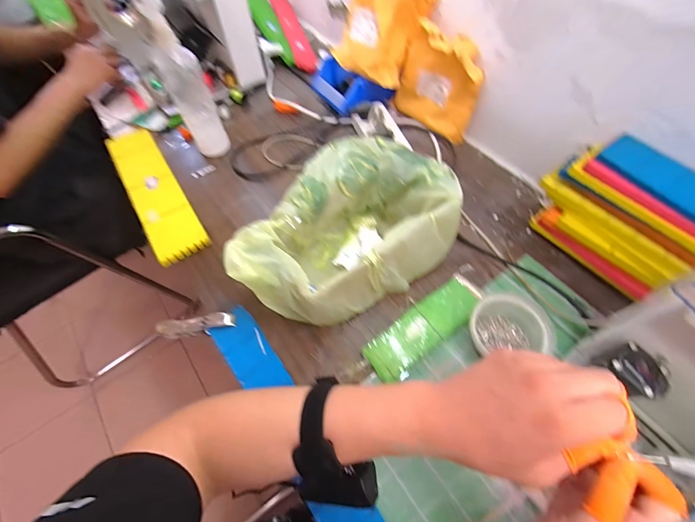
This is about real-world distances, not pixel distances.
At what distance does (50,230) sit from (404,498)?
0.83 m

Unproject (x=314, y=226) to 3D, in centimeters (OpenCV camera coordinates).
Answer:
(-4.9, -5.1, 44.5)

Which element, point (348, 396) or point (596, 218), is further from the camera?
point (596, 218)

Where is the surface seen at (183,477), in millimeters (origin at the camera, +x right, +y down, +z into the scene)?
(-124, 162, 230)

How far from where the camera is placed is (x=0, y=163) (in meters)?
0.54

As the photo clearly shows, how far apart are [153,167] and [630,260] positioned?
78.8 cm

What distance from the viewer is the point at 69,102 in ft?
2.14

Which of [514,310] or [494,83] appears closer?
[514,310]

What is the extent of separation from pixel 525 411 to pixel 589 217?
362 millimetres

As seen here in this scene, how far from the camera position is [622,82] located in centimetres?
40.3

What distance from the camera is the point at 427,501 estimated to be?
33.6cm

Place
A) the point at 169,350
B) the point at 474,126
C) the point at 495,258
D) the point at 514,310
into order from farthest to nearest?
the point at 169,350
the point at 474,126
the point at 495,258
the point at 514,310

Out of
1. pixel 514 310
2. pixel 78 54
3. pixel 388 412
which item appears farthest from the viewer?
pixel 78 54

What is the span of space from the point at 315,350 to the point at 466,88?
51.6cm

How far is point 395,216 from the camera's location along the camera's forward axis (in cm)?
48.8

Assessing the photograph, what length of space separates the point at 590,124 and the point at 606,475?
45.9 centimetres

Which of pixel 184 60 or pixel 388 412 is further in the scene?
pixel 184 60

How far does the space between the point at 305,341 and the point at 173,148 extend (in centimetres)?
50.3

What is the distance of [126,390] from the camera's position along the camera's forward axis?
104.7 centimetres

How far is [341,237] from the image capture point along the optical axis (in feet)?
1.61

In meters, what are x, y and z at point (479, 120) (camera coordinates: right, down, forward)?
(0.254, -0.270, 0.588)

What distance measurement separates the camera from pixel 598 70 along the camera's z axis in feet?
1.38

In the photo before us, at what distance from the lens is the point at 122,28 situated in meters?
0.69
